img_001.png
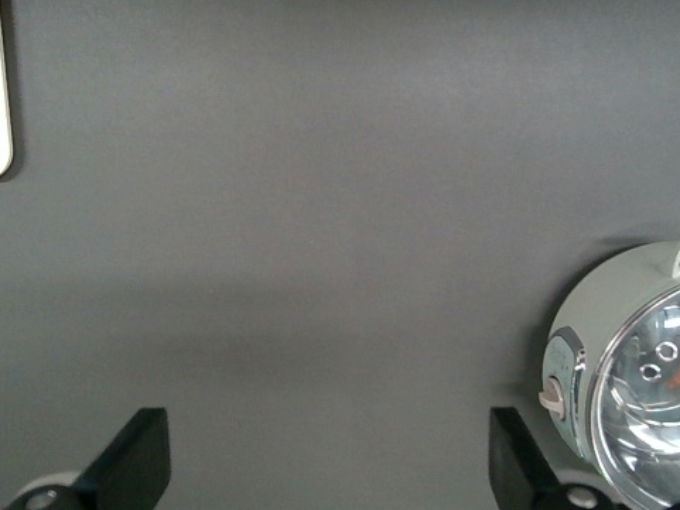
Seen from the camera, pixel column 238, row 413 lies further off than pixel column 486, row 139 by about 0.083 m.
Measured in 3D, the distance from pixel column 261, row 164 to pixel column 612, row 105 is 0.359 m.
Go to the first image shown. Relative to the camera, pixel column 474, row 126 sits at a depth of 0.544 m.
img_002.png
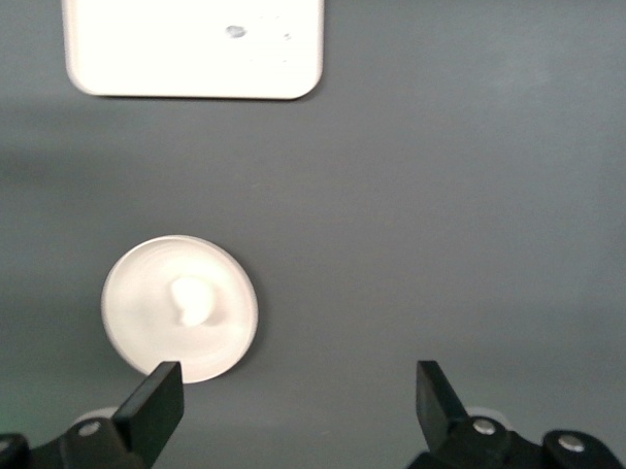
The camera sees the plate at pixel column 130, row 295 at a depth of 0.533 m.
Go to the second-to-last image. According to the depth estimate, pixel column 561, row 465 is 0.616 m from the camera.
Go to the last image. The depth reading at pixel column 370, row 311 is 0.532 m.
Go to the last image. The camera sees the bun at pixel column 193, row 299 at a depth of 0.532 m.
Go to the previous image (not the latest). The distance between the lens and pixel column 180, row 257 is 0.595 m.
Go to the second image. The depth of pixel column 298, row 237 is 0.520 m.
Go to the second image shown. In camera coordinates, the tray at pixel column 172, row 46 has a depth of 0.487 m.
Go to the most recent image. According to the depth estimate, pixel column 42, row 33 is 0.491 m from the camera.
